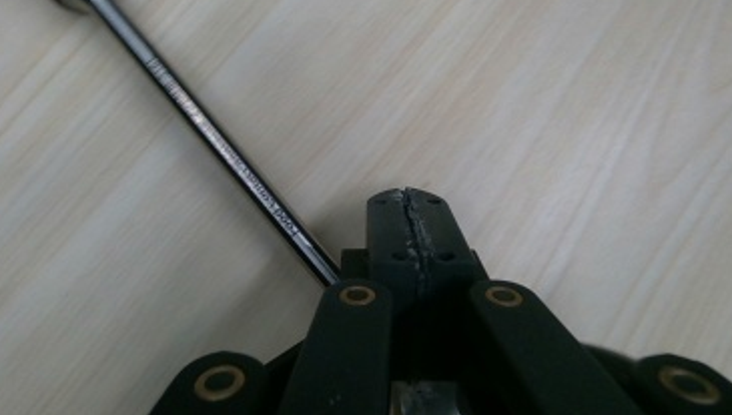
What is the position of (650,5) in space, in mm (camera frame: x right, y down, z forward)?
(91, -65, 136)

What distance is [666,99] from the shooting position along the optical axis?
5.22 inches

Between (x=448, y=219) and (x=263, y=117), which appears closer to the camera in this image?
(x=448, y=219)

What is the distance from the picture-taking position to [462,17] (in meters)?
0.129

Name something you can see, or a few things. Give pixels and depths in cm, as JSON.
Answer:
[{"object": "utensil", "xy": [211, 139], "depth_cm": 11.1}]

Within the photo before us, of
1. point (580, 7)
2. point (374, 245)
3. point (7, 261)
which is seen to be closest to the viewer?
point (374, 245)

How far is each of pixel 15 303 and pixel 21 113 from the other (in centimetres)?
4.9

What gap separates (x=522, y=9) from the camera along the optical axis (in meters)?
0.132

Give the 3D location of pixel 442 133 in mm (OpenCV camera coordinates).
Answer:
(22, -21, 124)

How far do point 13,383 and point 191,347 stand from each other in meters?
0.042

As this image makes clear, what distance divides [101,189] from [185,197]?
0.071 ft

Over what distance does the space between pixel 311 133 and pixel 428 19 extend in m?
0.049

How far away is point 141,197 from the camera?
0.372ft

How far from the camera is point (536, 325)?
2.54 inches

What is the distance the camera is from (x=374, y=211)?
0.091 m

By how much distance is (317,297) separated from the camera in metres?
0.113

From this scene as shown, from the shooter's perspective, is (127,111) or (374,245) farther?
(127,111)

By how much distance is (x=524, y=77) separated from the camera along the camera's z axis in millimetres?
129
